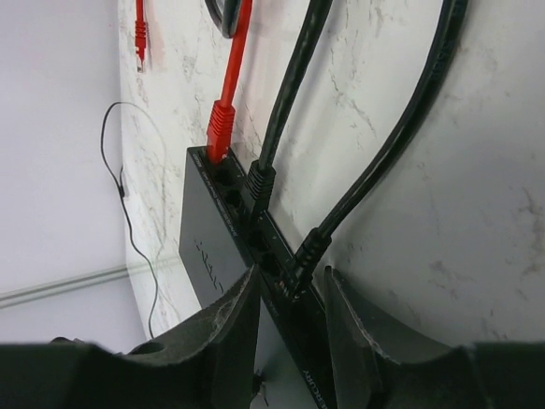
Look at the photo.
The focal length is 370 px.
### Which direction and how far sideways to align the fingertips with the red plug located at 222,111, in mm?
35 millimetres left.

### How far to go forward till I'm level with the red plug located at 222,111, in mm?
80 millimetres.

